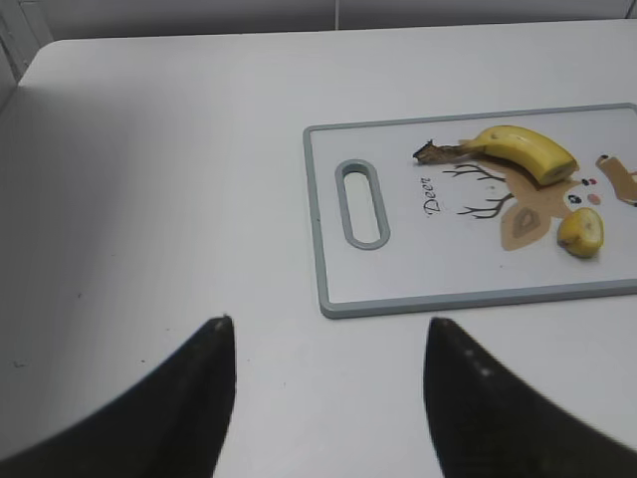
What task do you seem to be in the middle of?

I seem to be about to pick up or move food items on a cutting board, though I'm not holding anything yet.

Where along the depth axis is the board at (x=328, y=250), counting from the camera?

41.4 centimeters

How much distance lies between the point at (x=212, y=125) and the board at (x=328, y=250), point to point?

21.0 centimeters

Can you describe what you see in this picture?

A white cutting board with a grey border and a deer picture lies on a white surface, with a banana and a small yellow lump on it, and two dark, blurry gripper fingers show at the bottom.

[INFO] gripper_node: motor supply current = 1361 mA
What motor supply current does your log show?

The log shows a motor supply current of 1361 mA.

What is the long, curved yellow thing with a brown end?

A banana

